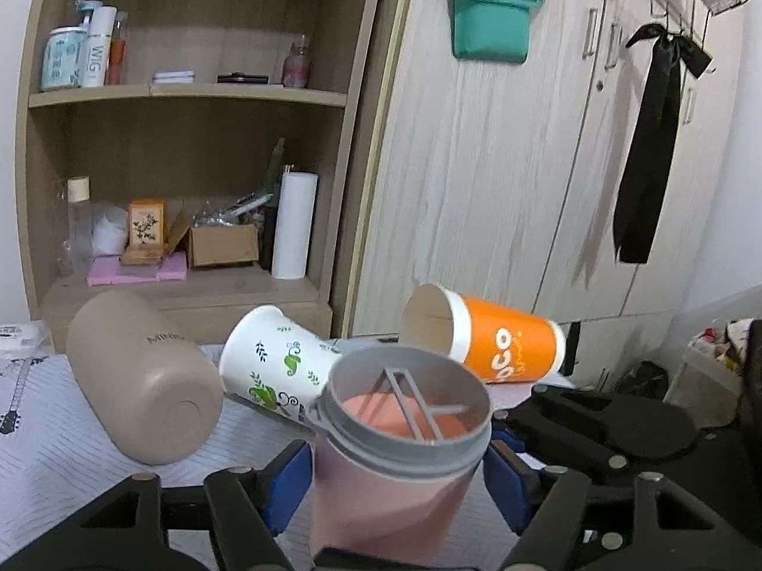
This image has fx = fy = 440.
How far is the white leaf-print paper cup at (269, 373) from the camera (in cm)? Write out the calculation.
Real size ≈ 6.0 cm
Edges: (254, 403), (297, 324)
Apparent size = √((297 - 254)² + (403 - 324)²) = 90 px
Distance = focal length × real size / apparent size = 440 × 6.0 / 90 = 29.3 cm
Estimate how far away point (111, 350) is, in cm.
21.0
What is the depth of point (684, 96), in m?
0.767
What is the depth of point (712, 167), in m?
0.958
